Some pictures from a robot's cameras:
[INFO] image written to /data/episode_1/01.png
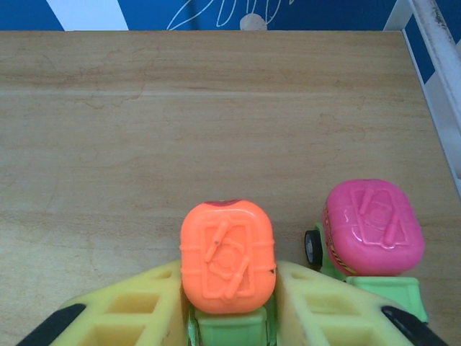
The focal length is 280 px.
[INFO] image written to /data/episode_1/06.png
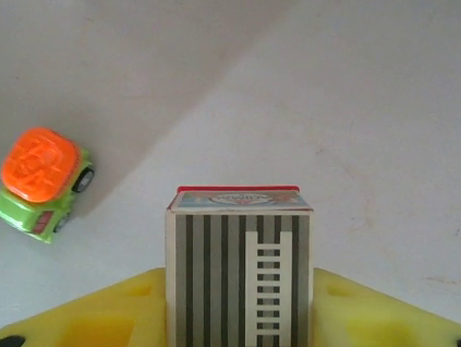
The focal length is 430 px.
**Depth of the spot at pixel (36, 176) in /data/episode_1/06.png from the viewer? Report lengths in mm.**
173

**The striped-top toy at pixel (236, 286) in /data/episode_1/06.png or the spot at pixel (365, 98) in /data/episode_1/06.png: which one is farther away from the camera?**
spot at pixel (365, 98) in /data/episode_1/06.png

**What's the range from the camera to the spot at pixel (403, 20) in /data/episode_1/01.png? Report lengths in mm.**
162

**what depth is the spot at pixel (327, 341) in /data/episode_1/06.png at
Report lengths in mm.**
65

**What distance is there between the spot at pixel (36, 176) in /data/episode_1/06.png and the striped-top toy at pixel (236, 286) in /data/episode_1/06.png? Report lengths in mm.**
124

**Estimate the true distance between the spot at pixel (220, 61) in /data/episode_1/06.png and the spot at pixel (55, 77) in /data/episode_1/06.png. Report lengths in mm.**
83

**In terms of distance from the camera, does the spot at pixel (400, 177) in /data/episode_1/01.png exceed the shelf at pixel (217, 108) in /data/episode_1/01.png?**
No

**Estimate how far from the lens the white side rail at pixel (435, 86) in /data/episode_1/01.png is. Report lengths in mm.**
133

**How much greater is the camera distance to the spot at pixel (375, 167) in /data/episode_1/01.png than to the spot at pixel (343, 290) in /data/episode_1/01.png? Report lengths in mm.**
57

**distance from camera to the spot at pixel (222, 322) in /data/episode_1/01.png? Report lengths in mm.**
72

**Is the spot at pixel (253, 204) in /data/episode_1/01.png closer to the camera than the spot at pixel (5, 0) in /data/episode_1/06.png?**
Yes

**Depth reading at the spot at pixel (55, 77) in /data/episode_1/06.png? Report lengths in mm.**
211

